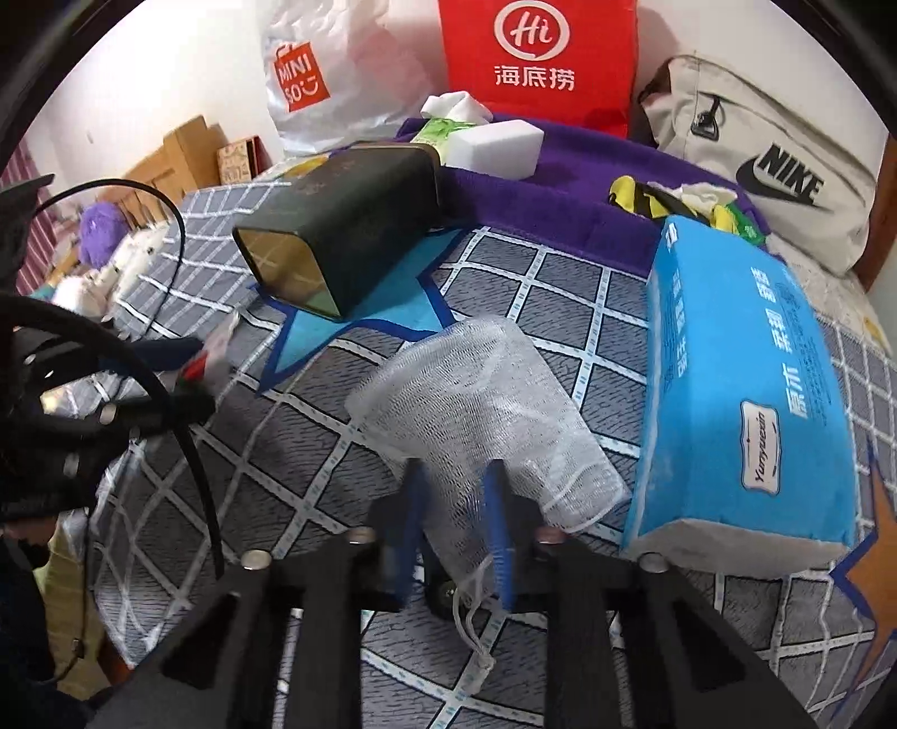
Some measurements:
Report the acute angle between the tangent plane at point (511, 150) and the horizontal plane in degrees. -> 84
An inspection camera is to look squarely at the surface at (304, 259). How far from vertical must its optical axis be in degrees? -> 89
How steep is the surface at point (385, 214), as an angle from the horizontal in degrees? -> 89
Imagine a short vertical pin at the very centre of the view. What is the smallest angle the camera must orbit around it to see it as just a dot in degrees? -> 37
